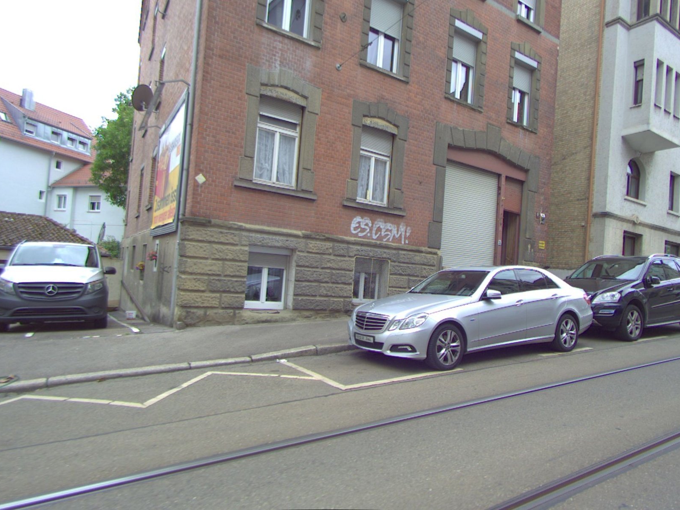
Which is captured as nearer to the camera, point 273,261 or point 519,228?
point 273,261

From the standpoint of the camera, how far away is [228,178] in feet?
27.5

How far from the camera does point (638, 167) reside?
17.7 metres

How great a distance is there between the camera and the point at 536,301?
6979 millimetres

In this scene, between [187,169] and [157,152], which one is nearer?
[187,169]

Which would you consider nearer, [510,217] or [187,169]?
[187,169]

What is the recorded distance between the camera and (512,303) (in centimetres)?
671

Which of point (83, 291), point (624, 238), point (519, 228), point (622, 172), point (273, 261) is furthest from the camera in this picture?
point (624, 238)

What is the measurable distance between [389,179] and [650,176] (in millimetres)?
14000

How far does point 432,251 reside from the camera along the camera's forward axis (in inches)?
448

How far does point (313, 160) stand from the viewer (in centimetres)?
949

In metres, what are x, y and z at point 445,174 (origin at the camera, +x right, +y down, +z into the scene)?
(2.98, -2.19, 11.92)

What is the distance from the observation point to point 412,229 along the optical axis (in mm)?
11012

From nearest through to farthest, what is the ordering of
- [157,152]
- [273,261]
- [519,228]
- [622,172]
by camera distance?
[273,261], [157,152], [519,228], [622,172]

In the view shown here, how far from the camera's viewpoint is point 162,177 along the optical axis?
33.6 feet

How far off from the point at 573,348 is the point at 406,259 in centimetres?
440

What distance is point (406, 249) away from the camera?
10.9m

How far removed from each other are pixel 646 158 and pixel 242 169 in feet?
58.1

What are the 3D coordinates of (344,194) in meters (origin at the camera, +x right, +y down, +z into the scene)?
(0.10, -1.38, 9.88)

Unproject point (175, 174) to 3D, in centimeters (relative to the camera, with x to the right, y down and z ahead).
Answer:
(-336, -157, 848)

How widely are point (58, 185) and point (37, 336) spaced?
34331 millimetres

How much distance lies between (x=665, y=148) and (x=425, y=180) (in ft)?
47.0

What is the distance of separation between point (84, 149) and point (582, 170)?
4024 centimetres
